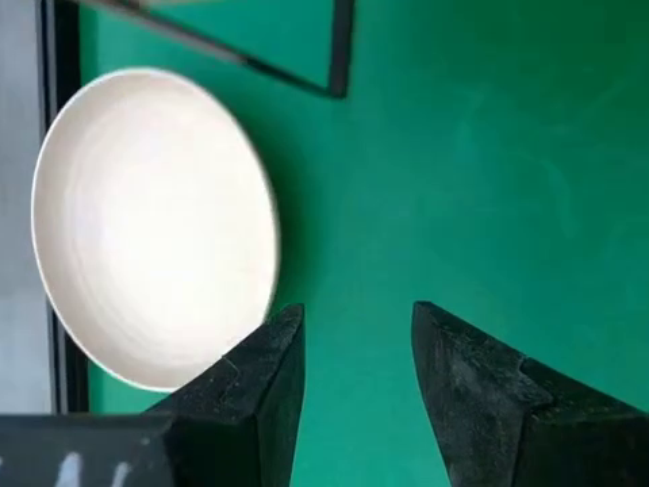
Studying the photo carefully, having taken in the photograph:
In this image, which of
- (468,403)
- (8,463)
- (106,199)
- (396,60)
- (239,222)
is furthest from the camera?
(106,199)

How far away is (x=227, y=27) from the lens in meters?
0.27

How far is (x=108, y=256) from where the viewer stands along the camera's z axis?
0.32 m

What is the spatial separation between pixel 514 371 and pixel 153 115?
0.913 feet

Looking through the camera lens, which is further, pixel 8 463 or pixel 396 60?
pixel 396 60

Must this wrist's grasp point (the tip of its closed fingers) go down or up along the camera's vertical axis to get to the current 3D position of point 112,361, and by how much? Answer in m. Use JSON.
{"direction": "down", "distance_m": 0.062}

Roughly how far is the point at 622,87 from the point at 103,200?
1.048ft

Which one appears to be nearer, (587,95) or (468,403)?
(468,403)

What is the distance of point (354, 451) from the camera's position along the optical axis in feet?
0.87

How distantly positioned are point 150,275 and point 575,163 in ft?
0.89

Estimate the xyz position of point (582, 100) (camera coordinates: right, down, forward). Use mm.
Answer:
(117, -65, 197)

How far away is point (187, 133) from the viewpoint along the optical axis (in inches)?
10.94

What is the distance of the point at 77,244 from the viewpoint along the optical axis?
321 mm

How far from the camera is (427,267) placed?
0.767 ft

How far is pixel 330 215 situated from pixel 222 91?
0.10m

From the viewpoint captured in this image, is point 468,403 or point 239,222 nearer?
point 468,403

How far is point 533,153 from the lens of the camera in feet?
0.68

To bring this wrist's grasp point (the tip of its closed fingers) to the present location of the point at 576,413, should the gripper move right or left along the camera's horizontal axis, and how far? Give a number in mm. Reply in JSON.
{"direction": "right", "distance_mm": 22}

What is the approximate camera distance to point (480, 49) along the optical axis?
0.21 m

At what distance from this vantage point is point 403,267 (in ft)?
0.79

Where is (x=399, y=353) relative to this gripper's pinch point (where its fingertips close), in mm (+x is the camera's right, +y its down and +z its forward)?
(31, 42, 136)

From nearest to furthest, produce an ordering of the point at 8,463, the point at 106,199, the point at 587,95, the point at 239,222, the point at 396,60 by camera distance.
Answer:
the point at 8,463, the point at 587,95, the point at 396,60, the point at 239,222, the point at 106,199

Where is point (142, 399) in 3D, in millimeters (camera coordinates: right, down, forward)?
(-141, 121, 336)

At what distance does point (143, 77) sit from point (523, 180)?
8.83 inches

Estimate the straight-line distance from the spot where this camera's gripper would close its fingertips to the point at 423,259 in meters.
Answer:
0.13

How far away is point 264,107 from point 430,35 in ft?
0.34

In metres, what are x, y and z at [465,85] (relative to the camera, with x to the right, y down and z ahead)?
(0.070, -0.078, 0.216)
